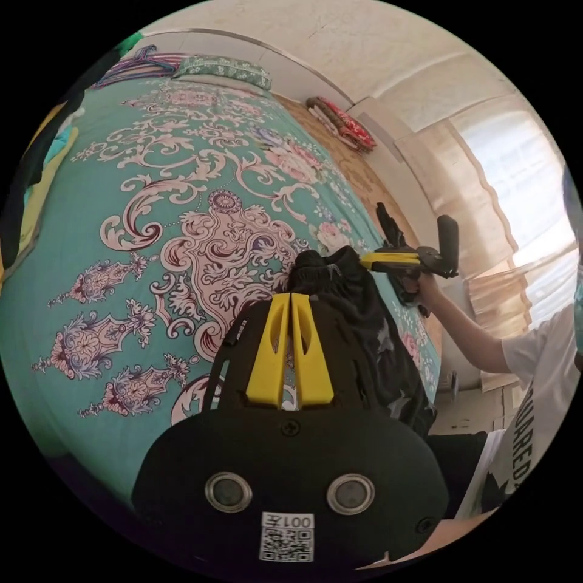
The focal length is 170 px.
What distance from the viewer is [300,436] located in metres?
0.044

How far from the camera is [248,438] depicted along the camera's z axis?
4.3cm

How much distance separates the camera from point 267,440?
0.140 feet

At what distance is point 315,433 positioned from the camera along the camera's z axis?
0.045m

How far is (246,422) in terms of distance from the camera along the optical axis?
4.7cm

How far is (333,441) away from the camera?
0.042 metres

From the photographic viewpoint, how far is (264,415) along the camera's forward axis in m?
0.050

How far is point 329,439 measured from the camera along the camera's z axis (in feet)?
0.140

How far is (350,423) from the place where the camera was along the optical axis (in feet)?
0.154
